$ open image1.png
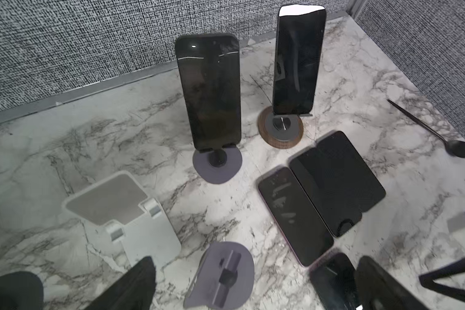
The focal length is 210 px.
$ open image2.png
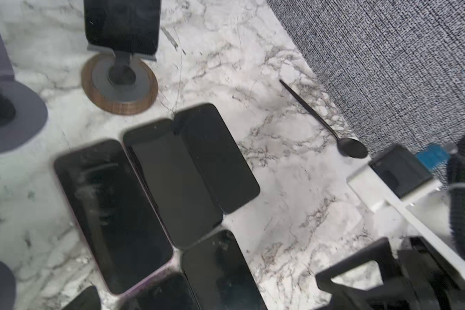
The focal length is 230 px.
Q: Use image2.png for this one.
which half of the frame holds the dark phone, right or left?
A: left
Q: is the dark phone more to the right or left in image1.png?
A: right
